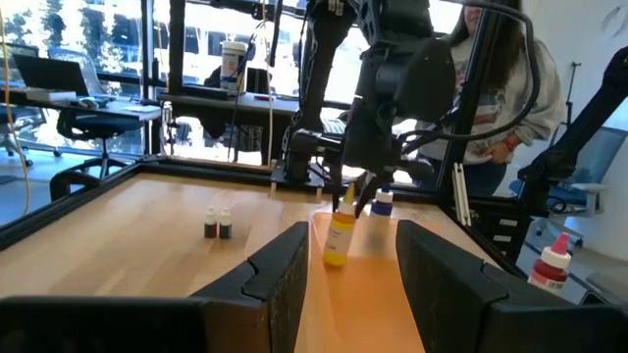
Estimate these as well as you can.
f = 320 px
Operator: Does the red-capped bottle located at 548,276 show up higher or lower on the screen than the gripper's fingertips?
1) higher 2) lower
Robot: 2) lower
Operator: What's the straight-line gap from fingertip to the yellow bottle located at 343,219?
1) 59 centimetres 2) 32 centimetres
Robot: 2) 32 centimetres
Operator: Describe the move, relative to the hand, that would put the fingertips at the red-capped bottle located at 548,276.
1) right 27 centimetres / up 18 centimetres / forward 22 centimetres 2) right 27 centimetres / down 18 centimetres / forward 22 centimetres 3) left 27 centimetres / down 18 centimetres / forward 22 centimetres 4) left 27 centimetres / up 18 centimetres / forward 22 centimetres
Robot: 2) right 27 centimetres / down 18 centimetres / forward 22 centimetres
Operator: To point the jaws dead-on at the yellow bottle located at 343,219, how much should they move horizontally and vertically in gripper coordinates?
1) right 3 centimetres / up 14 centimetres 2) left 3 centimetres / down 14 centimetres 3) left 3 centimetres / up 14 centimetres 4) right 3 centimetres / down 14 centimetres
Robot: 4) right 3 centimetres / down 14 centimetres
